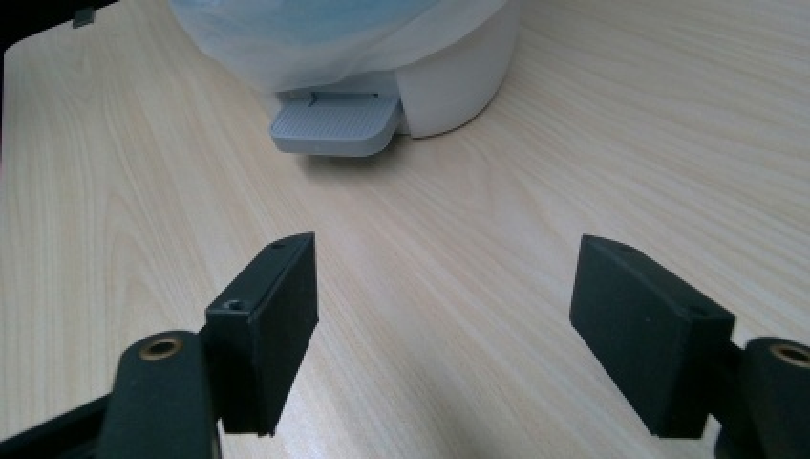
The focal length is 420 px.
Give the depth of the grey foot pedal at (329, 125) relative to the camera.
Answer:
21.2 centimeters
I'm curious how long the grey foot pedal at (329, 125) is.
Answer:
6.7 centimeters
